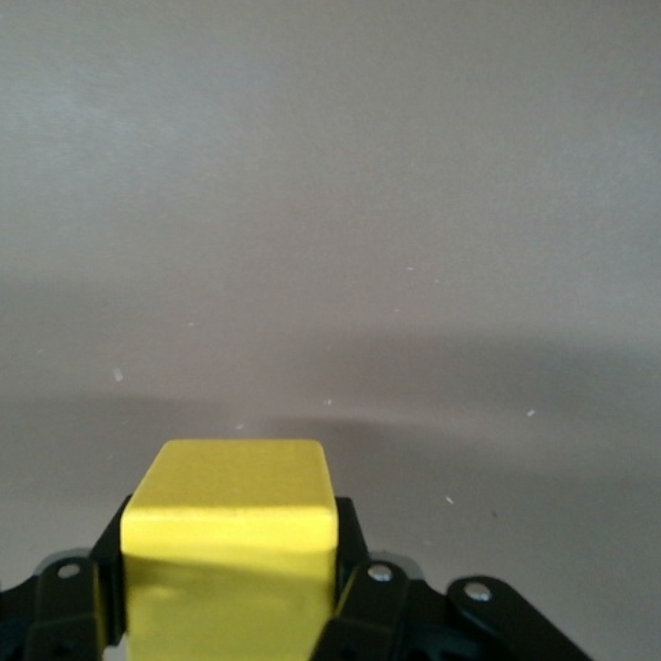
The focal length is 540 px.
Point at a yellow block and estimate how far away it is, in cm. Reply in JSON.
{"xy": [229, 522], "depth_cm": 12.2}
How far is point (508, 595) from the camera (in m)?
0.103
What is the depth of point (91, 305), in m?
0.247
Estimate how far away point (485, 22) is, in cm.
21.3
